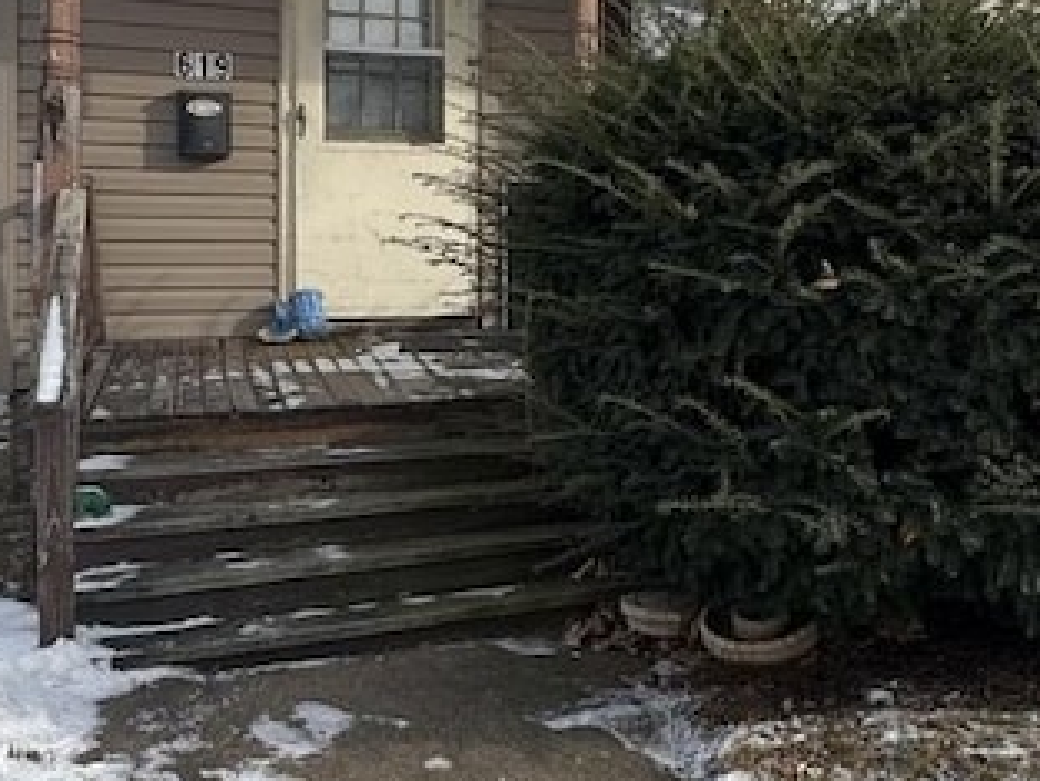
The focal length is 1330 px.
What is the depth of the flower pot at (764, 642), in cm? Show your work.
Endpoints: (696, 635), (816, 651)
Physical size ≈ 36.9 cm
Size in the image = √((816 - 696)² + (651 - 635)²) = 121 px
Distance from the camera = focal length × physical size / size in the image = 1330 × 36.9 / 121 = 405.6 cm
